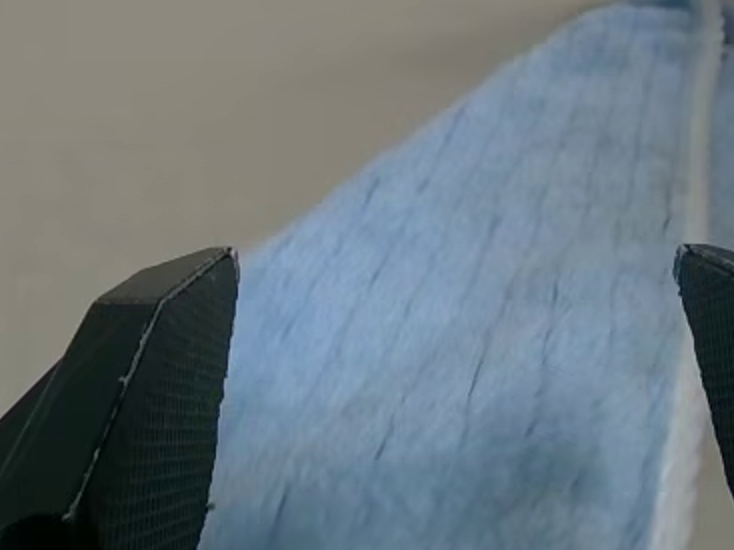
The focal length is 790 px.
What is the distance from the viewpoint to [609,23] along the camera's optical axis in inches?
13.34

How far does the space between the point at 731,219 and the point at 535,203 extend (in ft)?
0.18

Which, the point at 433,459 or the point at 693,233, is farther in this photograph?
the point at 693,233

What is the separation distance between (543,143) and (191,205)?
115 millimetres

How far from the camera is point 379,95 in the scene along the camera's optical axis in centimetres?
30.1

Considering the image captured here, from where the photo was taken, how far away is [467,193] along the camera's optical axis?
23.2 centimetres

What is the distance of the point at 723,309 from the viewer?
9.2 centimetres

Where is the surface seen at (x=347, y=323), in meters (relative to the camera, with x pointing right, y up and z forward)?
(-0.004, -0.011, 0.184)

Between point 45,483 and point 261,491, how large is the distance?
3.26 inches

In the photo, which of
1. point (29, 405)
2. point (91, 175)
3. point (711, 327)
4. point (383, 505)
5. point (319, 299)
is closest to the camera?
point (29, 405)

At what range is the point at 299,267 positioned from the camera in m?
0.20

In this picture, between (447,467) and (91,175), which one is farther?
(91,175)

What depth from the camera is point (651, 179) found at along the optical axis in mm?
238

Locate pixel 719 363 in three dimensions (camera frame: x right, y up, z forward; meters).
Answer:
(0.042, -0.010, 0.094)

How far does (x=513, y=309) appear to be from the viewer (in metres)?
0.19

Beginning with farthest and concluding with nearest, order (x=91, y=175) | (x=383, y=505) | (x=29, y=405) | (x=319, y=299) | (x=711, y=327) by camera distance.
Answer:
(x=91, y=175), (x=319, y=299), (x=383, y=505), (x=711, y=327), (x=29, y=405)

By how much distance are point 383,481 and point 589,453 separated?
4.0 centimetres

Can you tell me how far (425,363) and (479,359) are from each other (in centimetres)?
1.2

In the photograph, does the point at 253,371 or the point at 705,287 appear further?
the point at 253,371

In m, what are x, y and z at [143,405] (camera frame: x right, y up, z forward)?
(-0.020, -0.012, 0.072)

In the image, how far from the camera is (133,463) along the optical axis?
69 mm

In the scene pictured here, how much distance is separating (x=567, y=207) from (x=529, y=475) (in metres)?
0.10

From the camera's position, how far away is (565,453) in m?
0.15
